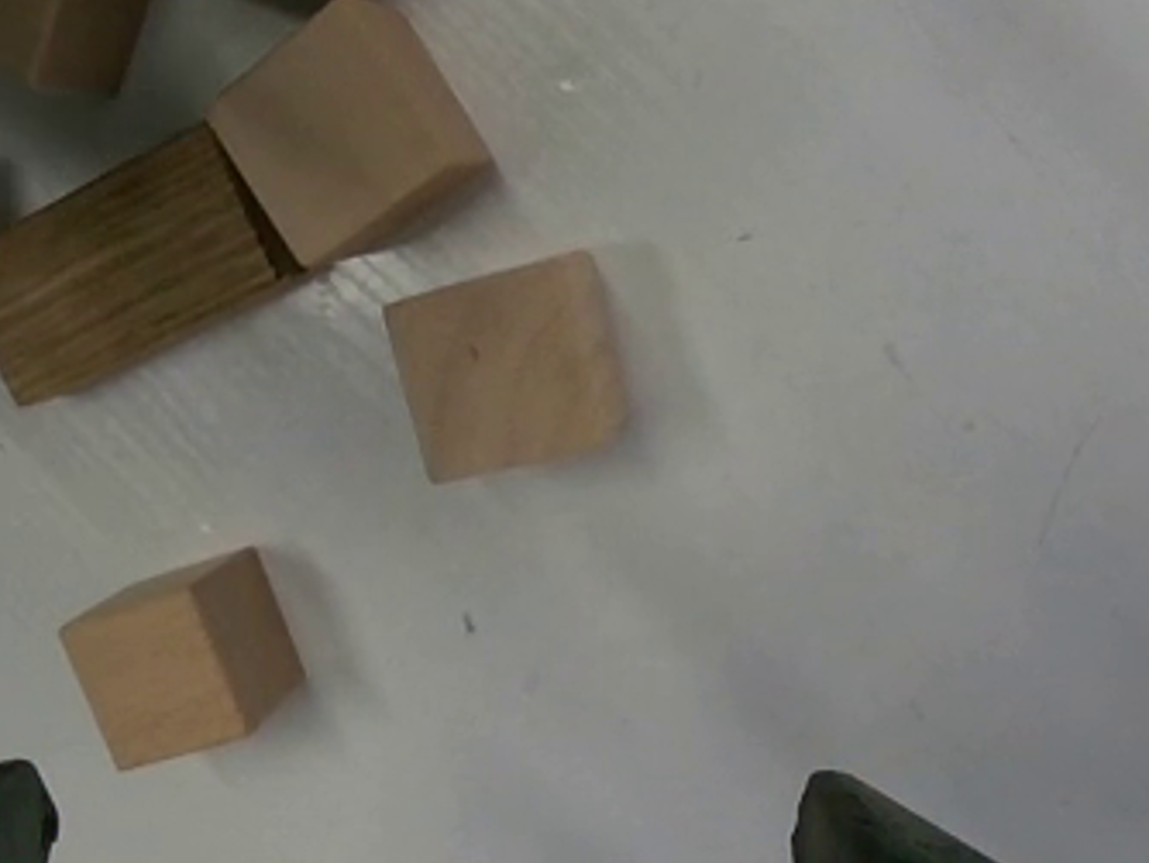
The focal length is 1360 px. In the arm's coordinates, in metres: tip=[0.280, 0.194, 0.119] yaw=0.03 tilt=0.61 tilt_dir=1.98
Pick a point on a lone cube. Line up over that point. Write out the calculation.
Lone cube: pixel (184, 654)
Going straight down, the gripper lands at: (591, 553)
Error right in the image: about -0.069 m
Error up in the image: about -0.016 m
Image right, in the arm's axes = (cos(yaw), sin(yaw)) = (cos(0.03), sin(0.03)) = (1.000, 0.030)
Image up, in the arm's axes = (-sin(yaw), cos(yaw)) = (-0.030, 1.000)
Move = error right * image right + error up * image up = -0.069 * (1.000, 0.030) + (-0.016) * (-0.030, 1.000) = (-0.069, -0.018) m
Goal = tip + move = (0.280, 0.194) + (-0.069, -0.018) = (0.211, 0.176) m
Distance to move = sqrt((-0.069)^2 + (-0.018)^2) = 0.071 m
Lined up before the move (within 0.02 m)? 0.071 >= 0.02, so no
